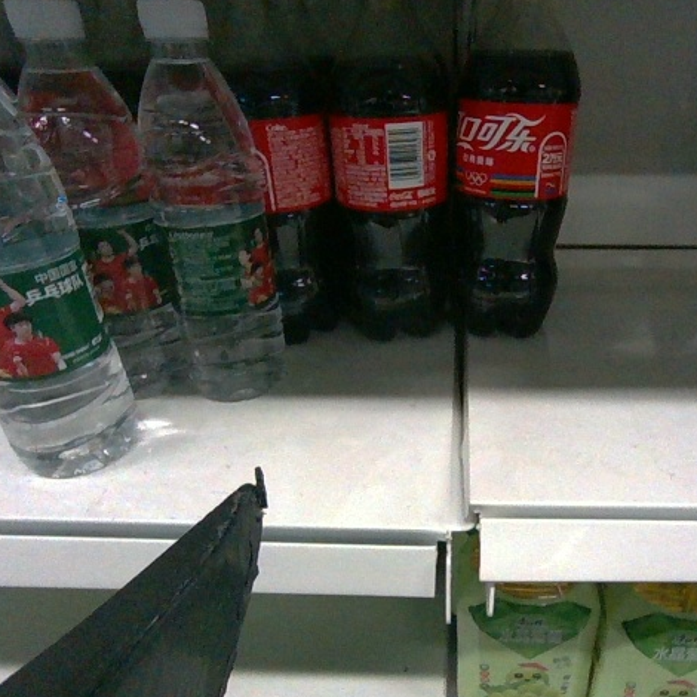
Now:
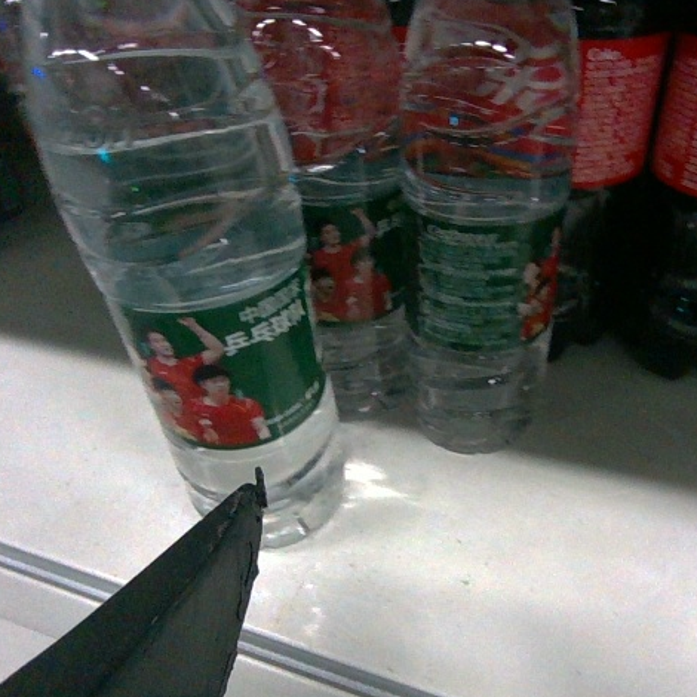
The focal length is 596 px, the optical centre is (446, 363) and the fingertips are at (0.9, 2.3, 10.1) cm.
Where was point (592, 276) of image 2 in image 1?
[314, 275]
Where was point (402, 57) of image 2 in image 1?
[137, 135]
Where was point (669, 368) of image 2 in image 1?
[381, 332]
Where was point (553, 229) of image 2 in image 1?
[255, 229]
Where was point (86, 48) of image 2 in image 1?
out of view
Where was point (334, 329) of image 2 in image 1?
[118, 319]
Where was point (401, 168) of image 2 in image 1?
[149, 203]
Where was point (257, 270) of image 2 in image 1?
[43, 249]
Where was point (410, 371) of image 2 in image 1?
[185, 354]
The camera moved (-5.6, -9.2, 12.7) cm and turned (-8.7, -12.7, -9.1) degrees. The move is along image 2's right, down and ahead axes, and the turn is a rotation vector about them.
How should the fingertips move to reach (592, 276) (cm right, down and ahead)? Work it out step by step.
Match in image 1: (314, 275)
Lens distortion: small
Without the rotation = (314, 275) rotated by (8.7, 12.7, 9.1) degrees = (469, 173)
Parallax in x = 469 - 592 = -123 px
Pixels from centre = 469 - 446 = 23 px
Depth = (focal length * move right - pixels from centre * move ahead) / parallax = (596 * (-5.6) - 23 * 12.7) / (-123) = (-3337.6 - 292.1) / (-123) = -3629.7 / (-123) = 29.5 cm
Right of the camera = (x - centre x) * depth / focal length = (592 - 446) * 29.5 / 596 = 7.2 cm
Down from the camera = (y - centre y) * depth / focal length = (276 - 363) * 29.5 / 596 = -4.3 cm
From the fingertips = (right, down, depth) - fingertips = (7.2, -4.3, 29.5) - (0.9, 2.3, 10.1) = (6.3, -6.6, 19.4) cm
Between the fingers? no
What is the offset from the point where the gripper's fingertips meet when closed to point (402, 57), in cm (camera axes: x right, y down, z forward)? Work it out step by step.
Match in image 1: (137, 135)
Lens distortion: small
Without the rotation = (137, 135) rotated by (8.7, 12.7, 9.1) degrees = (318, 11)
Parallax in x = 318 - 402 = -84 px
Pixels from centre = 318 - 446 = -128 px
Depth = (focal length * move right - pixels from centre * move ahead) / parallax = (596 * (-5.6) - (-128) * 12.7) / (-84) = (-3337.6 - (-1625.6)) / (-84) = -1712 / (-84) = 20.4 cm
Right of the camera = (x - centre x) * depth / focal length = (402 - 446) * 20.4 / 596 = -1.5 cm
Down from the camera = (y - centre y) * depth / focal length = (57 - 363) * 20.4 / 596 = -10.5 cm
From the fingertips = (right, down, depth) - fingertips = (-1.5, -10.5, 20.4) - (0.9, 2.3, 10.1) = (-2.4, -12.8, 10.3) cm
Between the fingers? no
